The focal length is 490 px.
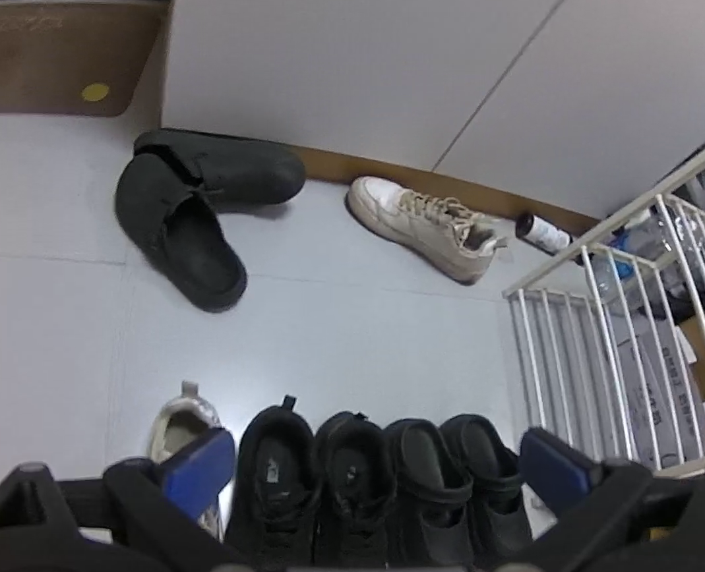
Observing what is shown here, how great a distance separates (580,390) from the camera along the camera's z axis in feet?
2.867

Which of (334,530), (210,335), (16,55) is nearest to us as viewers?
(334,530)

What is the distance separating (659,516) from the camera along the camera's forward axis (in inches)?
2.67

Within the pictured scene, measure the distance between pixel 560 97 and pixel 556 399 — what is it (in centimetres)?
54.7

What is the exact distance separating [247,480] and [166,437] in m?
0.110

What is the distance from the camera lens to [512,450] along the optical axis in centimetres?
70.2

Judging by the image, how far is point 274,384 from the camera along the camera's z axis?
683mm

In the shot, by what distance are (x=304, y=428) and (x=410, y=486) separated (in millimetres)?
170

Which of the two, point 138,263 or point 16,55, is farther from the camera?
point 16,55

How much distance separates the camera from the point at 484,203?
3.137 feet

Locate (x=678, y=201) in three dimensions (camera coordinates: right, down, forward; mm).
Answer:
(505, -140, 628)

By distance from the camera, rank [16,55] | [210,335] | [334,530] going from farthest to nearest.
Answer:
[16,55], [210,335], [334,530]

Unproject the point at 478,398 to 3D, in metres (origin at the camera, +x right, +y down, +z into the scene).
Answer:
(0.213, 0.189, 0.788)

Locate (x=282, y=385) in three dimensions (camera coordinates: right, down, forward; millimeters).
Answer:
(-102, 143, 687)

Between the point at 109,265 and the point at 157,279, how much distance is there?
8.2 cm

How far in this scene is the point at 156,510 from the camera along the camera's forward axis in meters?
0.076

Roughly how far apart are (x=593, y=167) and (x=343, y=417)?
66.1 cm

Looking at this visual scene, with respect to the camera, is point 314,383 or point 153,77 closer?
point 314,383

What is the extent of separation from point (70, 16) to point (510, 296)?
1202 millimetres

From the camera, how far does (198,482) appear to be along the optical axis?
107mm

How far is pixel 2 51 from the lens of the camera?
790 mm

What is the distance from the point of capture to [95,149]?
76.4 cm
